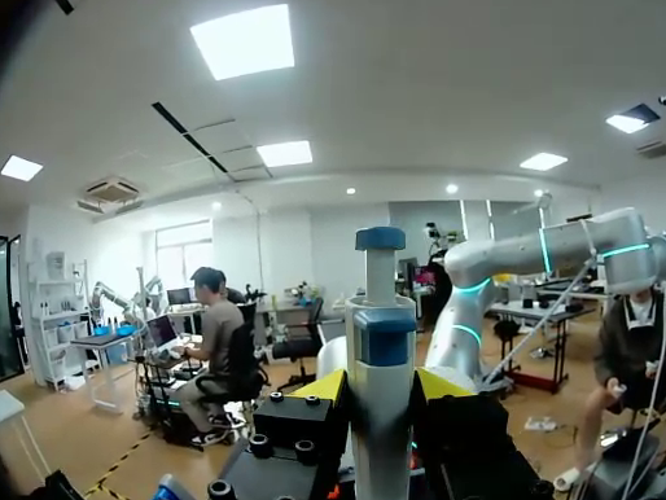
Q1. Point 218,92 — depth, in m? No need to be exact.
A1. 1.76m

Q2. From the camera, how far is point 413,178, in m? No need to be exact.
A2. 4.06m

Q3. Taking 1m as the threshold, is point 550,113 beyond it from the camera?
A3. Yes

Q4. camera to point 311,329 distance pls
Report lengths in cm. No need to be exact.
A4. 266cm

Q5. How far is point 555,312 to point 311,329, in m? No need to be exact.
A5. 2.25m

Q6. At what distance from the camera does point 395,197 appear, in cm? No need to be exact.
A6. 516cm

